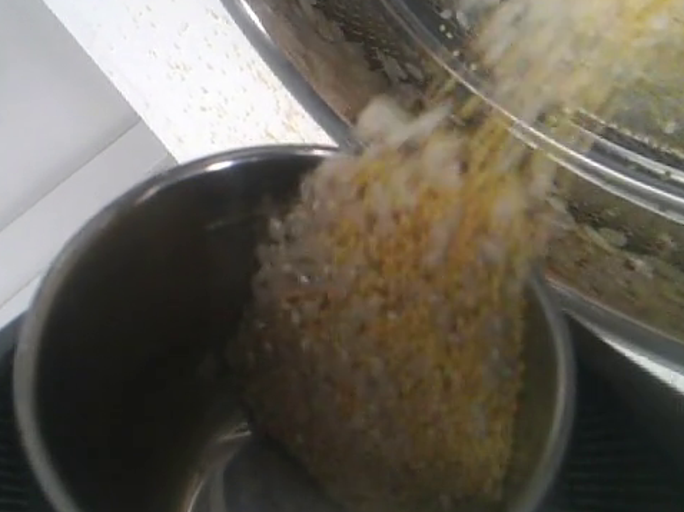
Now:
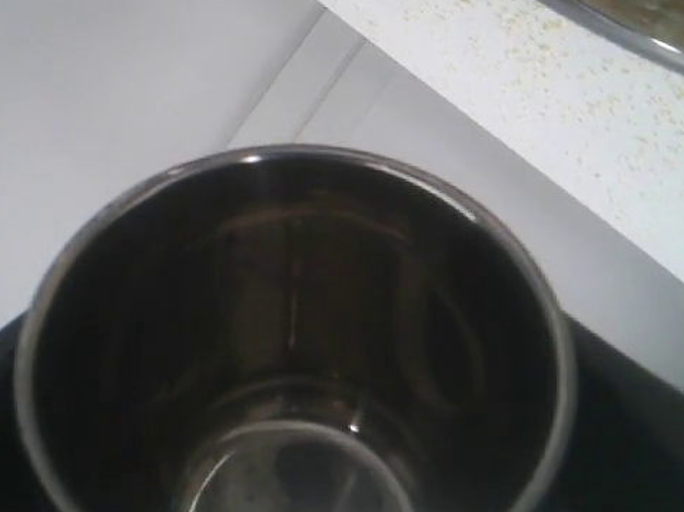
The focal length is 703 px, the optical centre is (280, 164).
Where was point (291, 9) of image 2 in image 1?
[104, 111]
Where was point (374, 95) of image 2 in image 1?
hidden
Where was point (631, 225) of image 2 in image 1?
hidden
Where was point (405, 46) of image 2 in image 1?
hidden
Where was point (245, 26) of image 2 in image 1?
[51, 116]
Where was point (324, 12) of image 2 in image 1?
[136, 123]
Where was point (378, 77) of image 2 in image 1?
hidden
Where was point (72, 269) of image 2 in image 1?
on the gripper
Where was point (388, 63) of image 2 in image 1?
hidden
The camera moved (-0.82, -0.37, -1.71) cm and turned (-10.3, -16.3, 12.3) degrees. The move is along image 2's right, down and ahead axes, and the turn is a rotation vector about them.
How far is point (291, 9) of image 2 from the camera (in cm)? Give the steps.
In image 1: (104, 111)
Lens distortion: small
Without the rotation = (104, 111) rotated by (10.3, 16.3, -12.3) degrees = (284, 2)
Disparity in x = 284 − 291 = -7 px, too small to triangulate
Depth ≈ 88.4 cm
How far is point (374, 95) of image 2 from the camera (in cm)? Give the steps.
In image 1: hidden, so can't triangulate
Depth ≈ 89.8 cm
